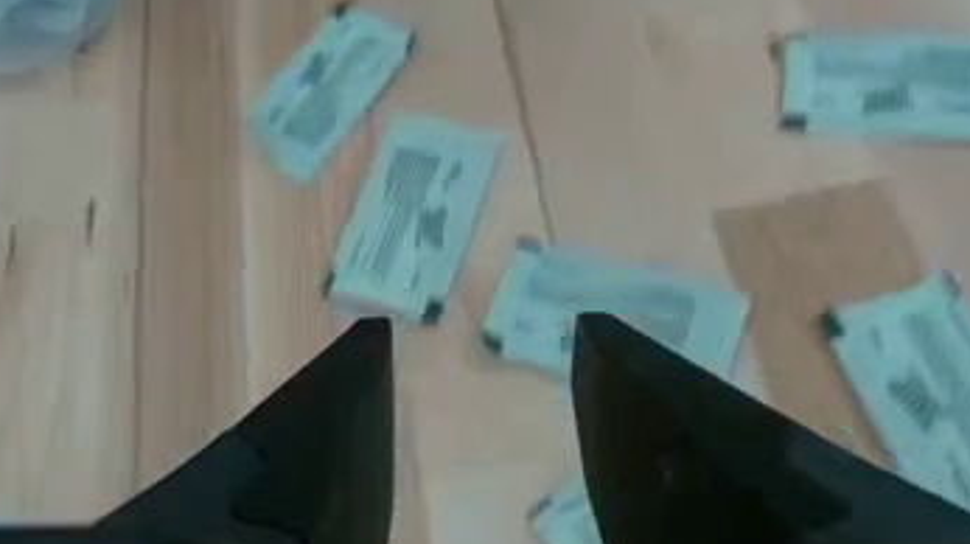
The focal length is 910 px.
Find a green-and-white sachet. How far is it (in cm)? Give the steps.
Location: (413, 222)
Edges: (361, 198), (469, 236)
Span in the image = √((469 - 361)² + (236 - 198)²) = 114 px
Real span ≈ 3.5 cm
Depth = focal length × real span / span in the image = 910 × 3.5 / 114 = 27.9 cm
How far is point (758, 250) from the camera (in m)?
0.239
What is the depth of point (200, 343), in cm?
25.7
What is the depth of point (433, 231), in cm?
26.0
